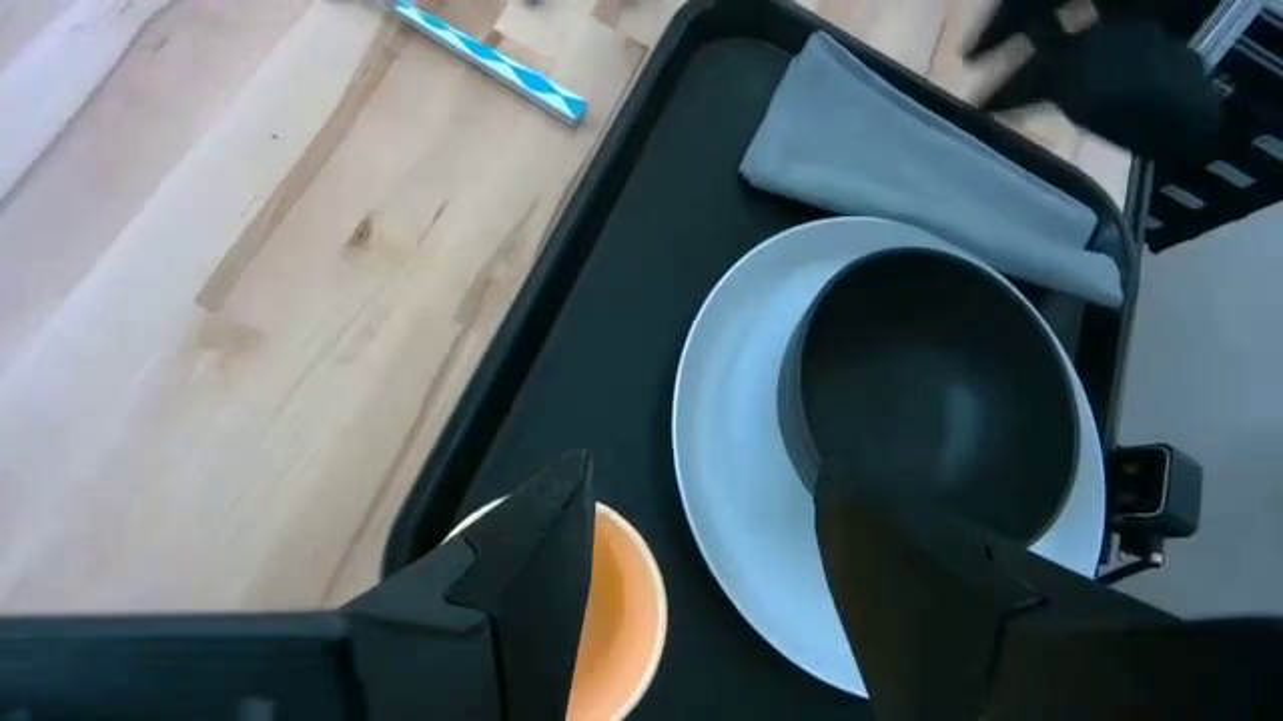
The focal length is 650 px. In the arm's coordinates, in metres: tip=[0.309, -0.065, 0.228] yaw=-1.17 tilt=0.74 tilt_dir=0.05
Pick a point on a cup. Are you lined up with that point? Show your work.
Cup: pixel (624, 599)
Spot straight below the gripper: (525, 556)
Error right in the picture ~ 0.034 m
Error up in the picture ~ -0.021 m
Picture right, in the arm's axes = (cos(yaw), sin(yaw)) = (cos(-1.17), sin(-1.17)) = (0.390, -0.921)
Picture up, in the arm's axes = (-sin(yaw), cos(yaw)) = (0.921, 0.390)
Move = error right * picture right + error up * picture up = 0.034 * (0.390, -0.921) + (-0.021) * (0.921, 0.390) = (-0.006, -0.040) m
Goal = tip + move = (0.309, -0.065) + (-0.006, -0.040) = (0.303, -0.105) m
Length of the move = sqrt((-0.006)**2 + (-0.040)**2) = 0.040 m
Lined up (within 0.02 m)? 0.040 >= 0.02, so no
